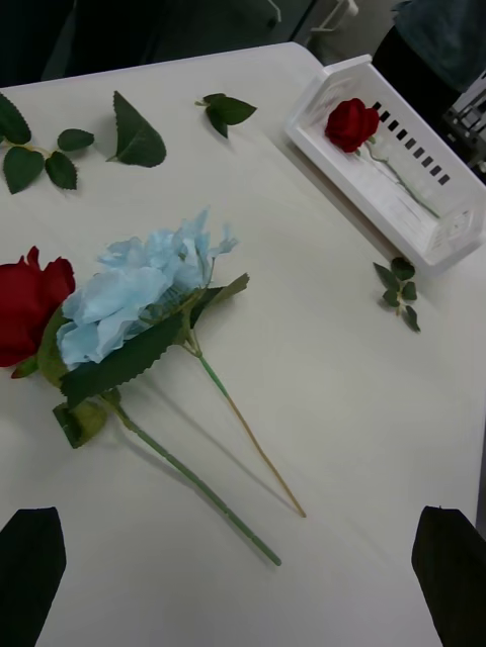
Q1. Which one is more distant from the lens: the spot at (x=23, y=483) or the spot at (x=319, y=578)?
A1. The spot at (x=319, y=578).

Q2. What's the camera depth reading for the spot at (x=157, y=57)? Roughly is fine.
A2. 78 inches.

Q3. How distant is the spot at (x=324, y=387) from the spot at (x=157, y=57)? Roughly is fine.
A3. 84 inches.

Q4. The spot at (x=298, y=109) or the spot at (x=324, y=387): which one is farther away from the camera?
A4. The spot at (x=298, y=109).

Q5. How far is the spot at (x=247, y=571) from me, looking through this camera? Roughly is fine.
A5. 12 inches.

